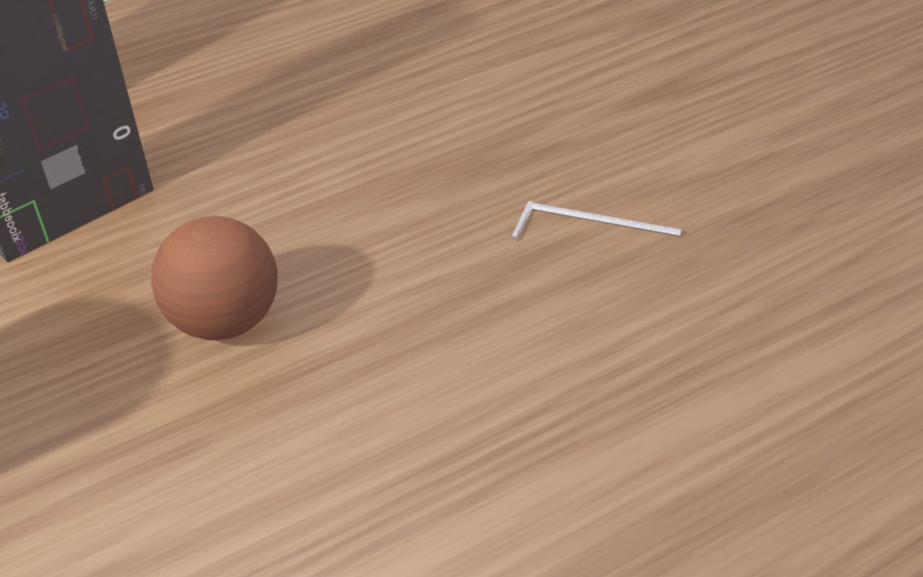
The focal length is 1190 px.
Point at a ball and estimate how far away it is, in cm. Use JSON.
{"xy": [214, 278], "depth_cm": 51.8}
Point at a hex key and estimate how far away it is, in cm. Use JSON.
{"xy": [590, 218], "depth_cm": 60.9}
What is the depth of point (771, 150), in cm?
64.9
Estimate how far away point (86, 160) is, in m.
0.60
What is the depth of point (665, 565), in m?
0.46
